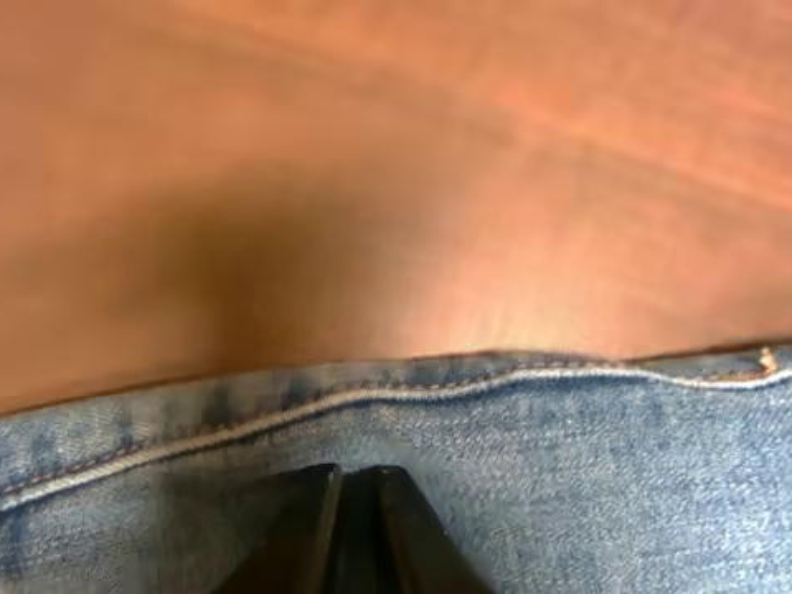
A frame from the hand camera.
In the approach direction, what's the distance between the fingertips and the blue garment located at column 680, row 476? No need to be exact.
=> 5 mm.
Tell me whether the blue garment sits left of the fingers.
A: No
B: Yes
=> A
